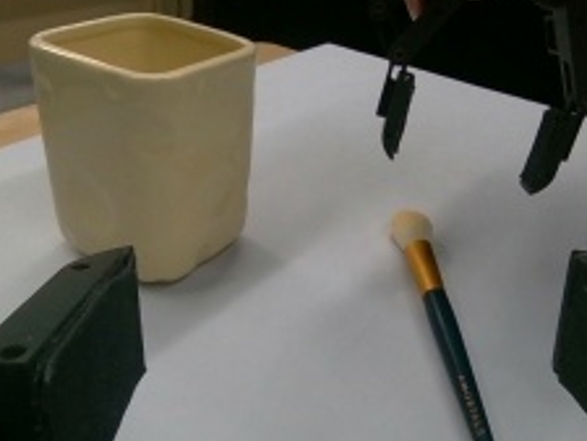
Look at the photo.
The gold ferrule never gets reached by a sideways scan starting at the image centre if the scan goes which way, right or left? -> Left
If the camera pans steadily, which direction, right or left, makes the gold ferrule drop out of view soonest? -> Left
